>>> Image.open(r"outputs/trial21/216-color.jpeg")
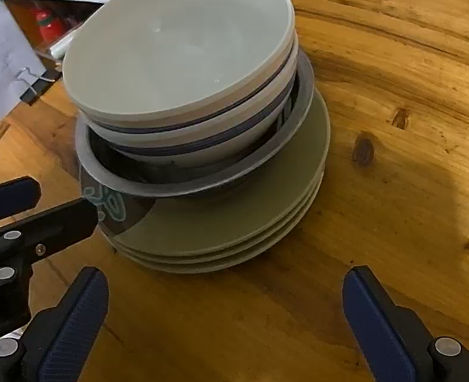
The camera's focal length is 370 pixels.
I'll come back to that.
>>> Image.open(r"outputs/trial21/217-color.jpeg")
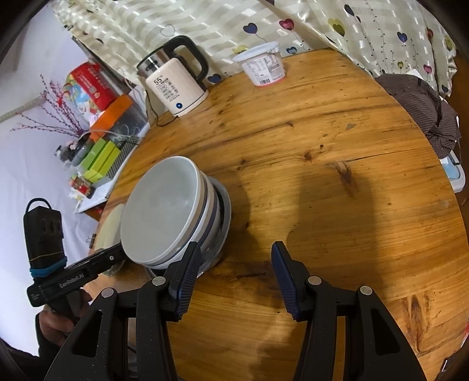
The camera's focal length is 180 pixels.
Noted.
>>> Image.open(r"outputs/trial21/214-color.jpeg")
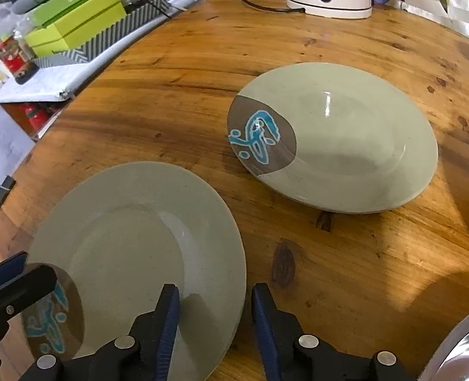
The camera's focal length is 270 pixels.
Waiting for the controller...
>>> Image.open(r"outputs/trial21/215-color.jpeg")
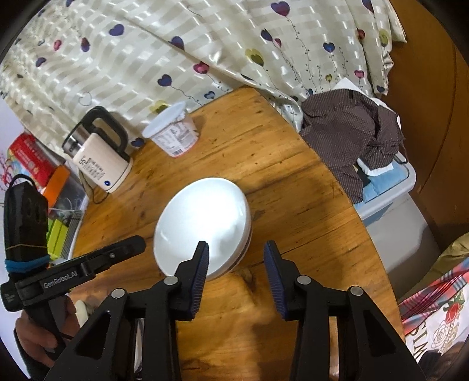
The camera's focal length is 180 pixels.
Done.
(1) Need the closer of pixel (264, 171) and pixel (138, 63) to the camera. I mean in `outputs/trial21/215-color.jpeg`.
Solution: pixel (264, 171)
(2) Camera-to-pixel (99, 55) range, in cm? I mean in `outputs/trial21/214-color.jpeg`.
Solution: 38.7
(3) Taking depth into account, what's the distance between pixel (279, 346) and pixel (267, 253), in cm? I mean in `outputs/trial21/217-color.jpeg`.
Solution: 8.8
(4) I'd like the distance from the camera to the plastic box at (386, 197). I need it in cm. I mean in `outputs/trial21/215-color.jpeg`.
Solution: 42.6
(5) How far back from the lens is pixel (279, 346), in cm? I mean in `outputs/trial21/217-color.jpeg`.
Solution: 10.7
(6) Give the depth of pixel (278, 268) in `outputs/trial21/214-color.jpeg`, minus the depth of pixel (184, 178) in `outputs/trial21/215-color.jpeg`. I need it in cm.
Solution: -19.3
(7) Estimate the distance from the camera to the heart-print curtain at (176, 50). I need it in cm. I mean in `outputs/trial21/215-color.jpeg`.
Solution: 39.3
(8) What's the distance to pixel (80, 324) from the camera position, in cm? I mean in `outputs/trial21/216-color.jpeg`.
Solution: 8.8
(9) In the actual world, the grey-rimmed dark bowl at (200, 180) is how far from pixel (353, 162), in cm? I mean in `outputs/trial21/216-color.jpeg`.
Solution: 10.8
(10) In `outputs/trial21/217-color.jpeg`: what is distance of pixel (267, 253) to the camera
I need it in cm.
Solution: 16.1
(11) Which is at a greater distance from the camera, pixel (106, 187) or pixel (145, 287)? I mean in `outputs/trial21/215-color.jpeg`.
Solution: pixel (106, 187)
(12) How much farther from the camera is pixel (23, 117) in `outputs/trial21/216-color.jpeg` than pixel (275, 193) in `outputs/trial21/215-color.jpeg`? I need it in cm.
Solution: 9.7
